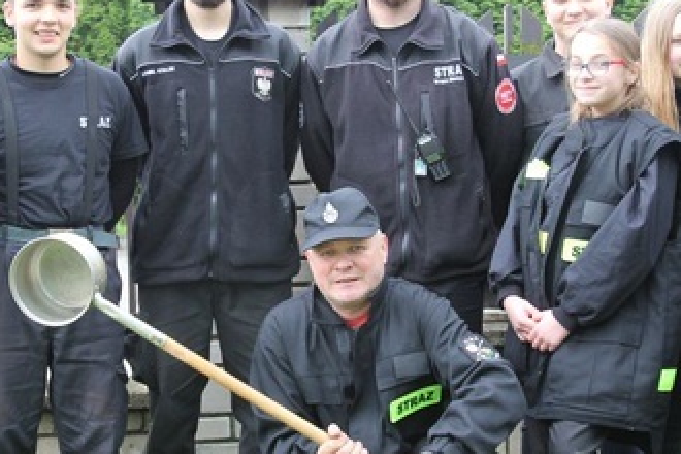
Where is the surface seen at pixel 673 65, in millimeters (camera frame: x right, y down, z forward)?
(1161, -564, 4567)

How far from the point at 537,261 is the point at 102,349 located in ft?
5.22

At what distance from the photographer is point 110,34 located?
17131 mm

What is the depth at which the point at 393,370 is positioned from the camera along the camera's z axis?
418 centimetres

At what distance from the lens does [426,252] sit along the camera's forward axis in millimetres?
4772

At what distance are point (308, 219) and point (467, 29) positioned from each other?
1.15 meters

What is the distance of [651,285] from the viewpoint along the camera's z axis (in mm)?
4321

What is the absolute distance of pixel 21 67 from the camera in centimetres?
471

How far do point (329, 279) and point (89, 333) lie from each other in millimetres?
1020

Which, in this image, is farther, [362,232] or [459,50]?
[459,50]

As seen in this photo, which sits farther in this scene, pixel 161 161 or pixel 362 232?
pixel 161 161

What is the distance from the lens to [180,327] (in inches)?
195

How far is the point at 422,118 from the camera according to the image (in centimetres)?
476

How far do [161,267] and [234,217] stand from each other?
337 millimetres

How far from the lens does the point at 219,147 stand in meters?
4.88

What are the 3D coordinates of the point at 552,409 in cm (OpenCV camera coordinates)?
(70, 61, 430)

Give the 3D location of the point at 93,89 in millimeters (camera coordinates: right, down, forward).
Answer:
(-898, -499, 4705)

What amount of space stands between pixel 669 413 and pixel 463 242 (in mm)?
959

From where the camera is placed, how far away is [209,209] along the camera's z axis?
4.89m

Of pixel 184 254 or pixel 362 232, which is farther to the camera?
pixel 184 254

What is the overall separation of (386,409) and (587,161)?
1.07 meters
